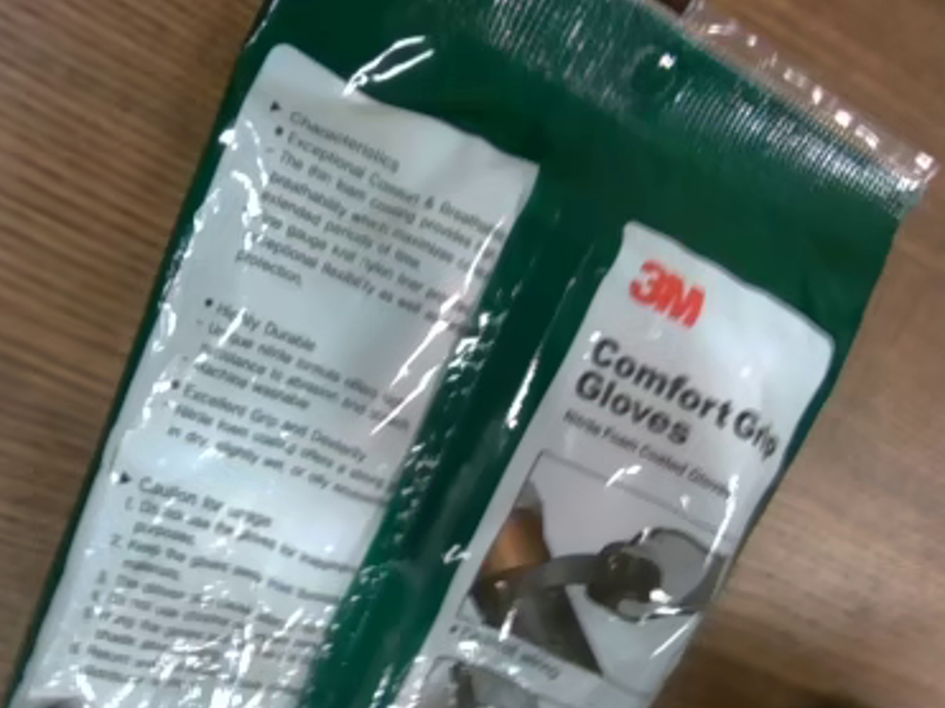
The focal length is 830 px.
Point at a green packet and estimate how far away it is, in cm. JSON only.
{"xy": [538, 217], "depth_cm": 15.1}
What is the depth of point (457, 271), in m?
0.149
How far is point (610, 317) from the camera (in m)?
0.158
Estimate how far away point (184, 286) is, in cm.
14.0
